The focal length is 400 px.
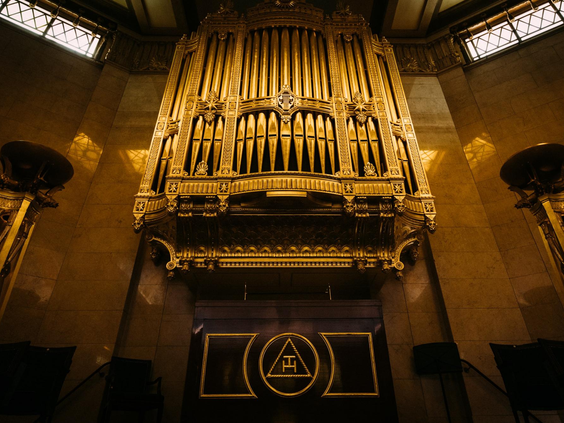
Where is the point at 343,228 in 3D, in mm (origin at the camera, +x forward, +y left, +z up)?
(5761, -892, -242)

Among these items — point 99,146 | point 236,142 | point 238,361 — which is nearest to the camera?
point 238,361

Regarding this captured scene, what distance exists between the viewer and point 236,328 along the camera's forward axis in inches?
212

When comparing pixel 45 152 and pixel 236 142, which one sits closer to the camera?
pixel 45 152

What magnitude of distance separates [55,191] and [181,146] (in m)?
1.87

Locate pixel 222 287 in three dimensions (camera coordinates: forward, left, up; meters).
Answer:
(6.53, 0.98, -1.25)

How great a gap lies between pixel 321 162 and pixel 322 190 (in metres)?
0.67

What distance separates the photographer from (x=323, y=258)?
5.71m

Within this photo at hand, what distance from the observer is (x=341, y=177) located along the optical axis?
564cm

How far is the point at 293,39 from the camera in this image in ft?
26.2

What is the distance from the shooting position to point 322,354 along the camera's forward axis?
5190mm

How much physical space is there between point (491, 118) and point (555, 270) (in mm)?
4307

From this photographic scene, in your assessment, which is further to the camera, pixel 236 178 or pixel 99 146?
pixel 99 146

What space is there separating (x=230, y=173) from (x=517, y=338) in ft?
16.1

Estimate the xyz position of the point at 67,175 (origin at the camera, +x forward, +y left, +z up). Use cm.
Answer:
(556, 296, 50)

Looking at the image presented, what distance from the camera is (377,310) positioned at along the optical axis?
18.1 feet

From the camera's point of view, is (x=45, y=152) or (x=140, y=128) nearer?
(x=45, y=152)

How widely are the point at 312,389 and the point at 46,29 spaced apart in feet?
30.9

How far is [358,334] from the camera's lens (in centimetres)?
534

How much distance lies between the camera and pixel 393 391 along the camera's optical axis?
16.3 ft

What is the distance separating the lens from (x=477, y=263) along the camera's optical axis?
6.70 meters

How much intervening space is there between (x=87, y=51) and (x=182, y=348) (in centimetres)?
736

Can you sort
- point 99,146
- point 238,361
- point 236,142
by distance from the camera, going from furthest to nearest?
point 99,146, point 236,142, point 238,361
